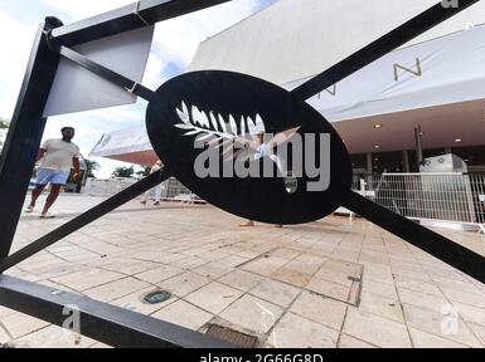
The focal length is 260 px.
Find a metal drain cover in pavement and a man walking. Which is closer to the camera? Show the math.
Metal drain cover in pavement: pixel (232, 336), depth ≈ 161.6 cm
Man walking: pixel (56, 169), depth ≈ 494.6 cm
Compare the depths: 161.6 < 494.6
Closer to the camera: metal drain cover in pavement
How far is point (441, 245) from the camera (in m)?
1.157
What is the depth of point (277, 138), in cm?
136.5
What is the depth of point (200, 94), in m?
1.444
